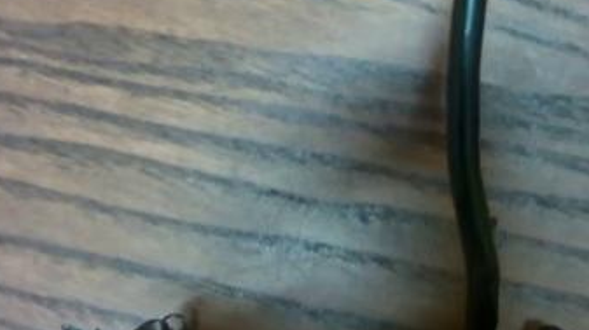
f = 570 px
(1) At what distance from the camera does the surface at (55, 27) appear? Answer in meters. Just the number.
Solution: 0.116
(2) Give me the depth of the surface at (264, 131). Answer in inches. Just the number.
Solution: 4.2
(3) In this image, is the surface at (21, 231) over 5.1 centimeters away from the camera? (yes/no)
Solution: yes
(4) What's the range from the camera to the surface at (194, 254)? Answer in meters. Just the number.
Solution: 0.109
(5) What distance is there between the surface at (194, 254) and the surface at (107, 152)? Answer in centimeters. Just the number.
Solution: 2.6
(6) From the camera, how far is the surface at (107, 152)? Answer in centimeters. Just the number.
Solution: 11.3
